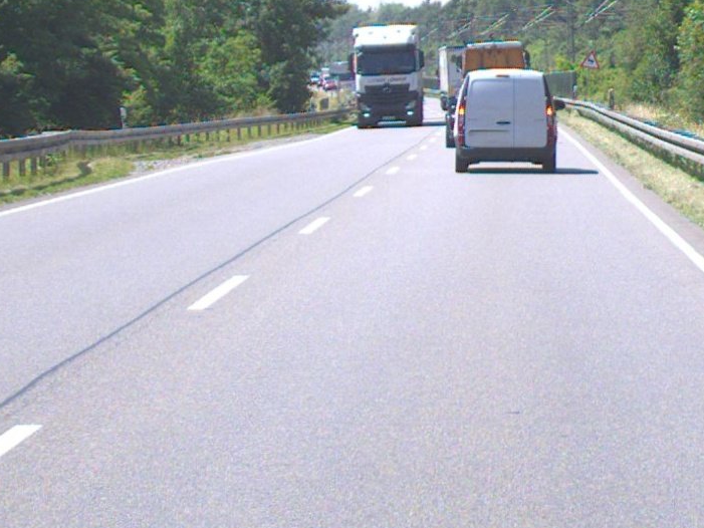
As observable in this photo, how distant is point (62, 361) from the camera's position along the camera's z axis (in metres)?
18.5

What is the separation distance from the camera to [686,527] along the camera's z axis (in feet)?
38.4

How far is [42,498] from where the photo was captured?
1256cm

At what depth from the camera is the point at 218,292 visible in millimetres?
24584

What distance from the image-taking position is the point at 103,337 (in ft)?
66.7
